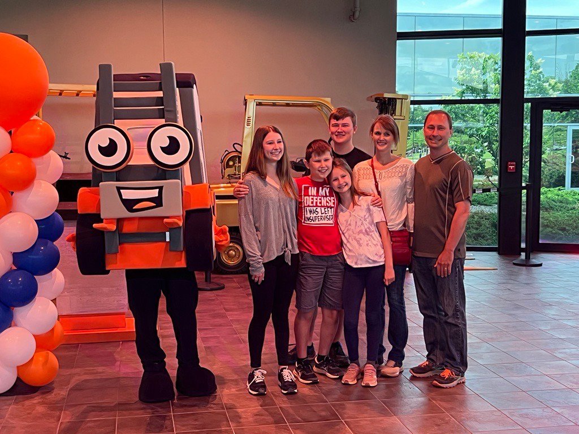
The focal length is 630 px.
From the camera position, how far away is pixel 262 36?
24.8ft

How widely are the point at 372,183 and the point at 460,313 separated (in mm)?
831

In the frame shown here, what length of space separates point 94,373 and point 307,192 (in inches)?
62.8

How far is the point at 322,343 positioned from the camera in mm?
3531

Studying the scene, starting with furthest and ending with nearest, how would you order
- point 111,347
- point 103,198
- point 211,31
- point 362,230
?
point 211,31, point 111,347, point 362,230, point 103,198

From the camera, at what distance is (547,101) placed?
321 inches

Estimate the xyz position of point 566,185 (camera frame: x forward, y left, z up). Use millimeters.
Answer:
(8336, -3683, 424)

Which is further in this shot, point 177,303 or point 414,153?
point 414,153

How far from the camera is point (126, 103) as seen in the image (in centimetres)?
305

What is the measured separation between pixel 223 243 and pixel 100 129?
0.82m

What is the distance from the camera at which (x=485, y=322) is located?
474cm

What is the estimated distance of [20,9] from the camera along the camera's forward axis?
6969 millimetres

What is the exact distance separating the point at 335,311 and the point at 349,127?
1014 mm

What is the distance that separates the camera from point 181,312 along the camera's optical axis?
3105mm

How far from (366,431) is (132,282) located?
4.27ft

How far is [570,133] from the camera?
27.1 ft

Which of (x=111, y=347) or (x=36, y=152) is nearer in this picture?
(x=36, y=152)

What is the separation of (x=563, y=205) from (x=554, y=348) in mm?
4834

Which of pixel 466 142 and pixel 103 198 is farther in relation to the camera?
pixel 466 142

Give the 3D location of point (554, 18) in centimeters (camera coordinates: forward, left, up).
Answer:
(816, -344, 258)

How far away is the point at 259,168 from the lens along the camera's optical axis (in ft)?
10.4

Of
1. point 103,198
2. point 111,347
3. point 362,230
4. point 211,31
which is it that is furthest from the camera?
point 211,31

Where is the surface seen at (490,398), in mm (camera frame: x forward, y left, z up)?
(3180, -1018, -921)
